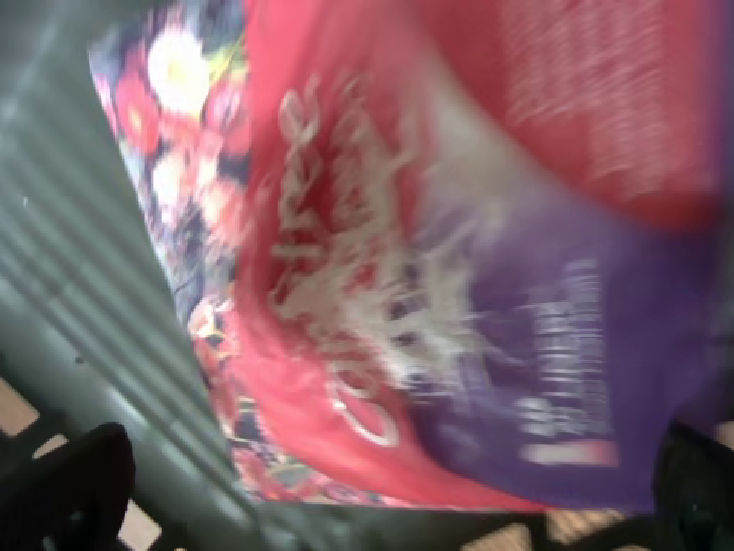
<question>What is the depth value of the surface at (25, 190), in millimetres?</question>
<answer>196 millimetres.</answer>
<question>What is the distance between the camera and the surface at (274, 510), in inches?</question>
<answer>9.0 inches.</answer>
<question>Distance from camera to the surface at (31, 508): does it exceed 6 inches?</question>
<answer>No.</answer>
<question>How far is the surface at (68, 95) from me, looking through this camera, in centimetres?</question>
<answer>17.5 centimetres.</answer>
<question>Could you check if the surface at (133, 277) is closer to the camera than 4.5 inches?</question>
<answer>No.</answer>
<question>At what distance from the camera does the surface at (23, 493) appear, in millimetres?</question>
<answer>68 millimetres.</answer>
